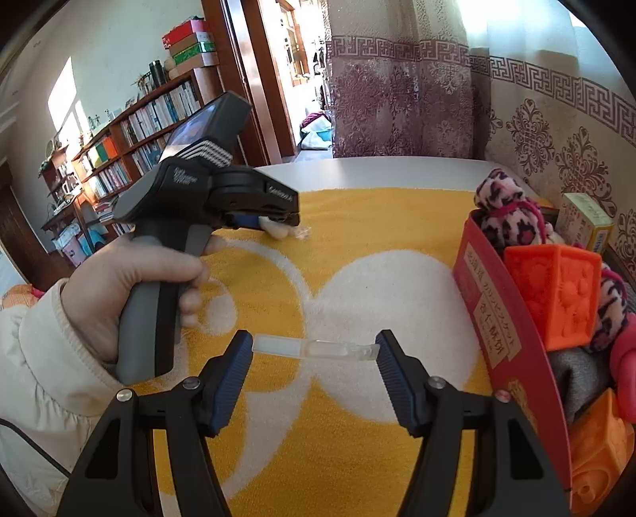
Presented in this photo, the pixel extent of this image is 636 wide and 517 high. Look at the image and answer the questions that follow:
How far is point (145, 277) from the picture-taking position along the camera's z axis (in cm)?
11.3

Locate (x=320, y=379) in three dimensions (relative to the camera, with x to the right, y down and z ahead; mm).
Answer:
(4, 71, 149)

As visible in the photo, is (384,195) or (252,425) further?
(384,195)

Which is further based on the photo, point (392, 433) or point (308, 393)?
point (308, 393)

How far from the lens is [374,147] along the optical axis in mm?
506

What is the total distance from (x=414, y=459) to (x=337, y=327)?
0.109 m

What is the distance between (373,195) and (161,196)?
27.1 centimetres

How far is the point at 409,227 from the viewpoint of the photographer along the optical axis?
248mm

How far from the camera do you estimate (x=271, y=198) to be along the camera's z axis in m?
0.161

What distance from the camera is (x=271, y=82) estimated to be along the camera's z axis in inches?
72.69

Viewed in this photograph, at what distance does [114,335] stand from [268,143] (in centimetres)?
155.6

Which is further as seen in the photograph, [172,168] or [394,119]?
[394,119]

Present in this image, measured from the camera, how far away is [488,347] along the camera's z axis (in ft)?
0.416

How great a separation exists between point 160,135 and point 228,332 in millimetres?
1569

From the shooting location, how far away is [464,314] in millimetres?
160

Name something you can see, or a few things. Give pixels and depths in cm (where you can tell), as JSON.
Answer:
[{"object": "bag", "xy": [278, 230], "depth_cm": 26.1}, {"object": "red box", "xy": [497, 318], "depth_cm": 11.8}, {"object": "orange embossed block", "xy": [556, 294]}, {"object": "leopard-print plush", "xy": [505, 218], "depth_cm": 13.2}, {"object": "small yellow carton", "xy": [588, 222]}]

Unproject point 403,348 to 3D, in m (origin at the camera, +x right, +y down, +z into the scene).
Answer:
(0.062, 0.053, 0.153)

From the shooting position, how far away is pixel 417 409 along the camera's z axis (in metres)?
0.066
